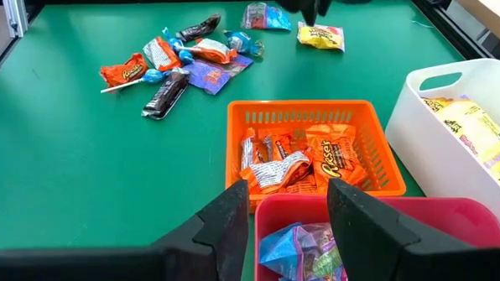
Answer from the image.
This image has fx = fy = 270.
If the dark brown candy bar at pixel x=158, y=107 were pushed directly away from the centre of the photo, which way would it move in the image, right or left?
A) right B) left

B

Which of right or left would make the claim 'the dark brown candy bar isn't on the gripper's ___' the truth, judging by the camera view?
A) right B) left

A

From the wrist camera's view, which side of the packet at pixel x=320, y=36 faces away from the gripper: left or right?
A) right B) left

A

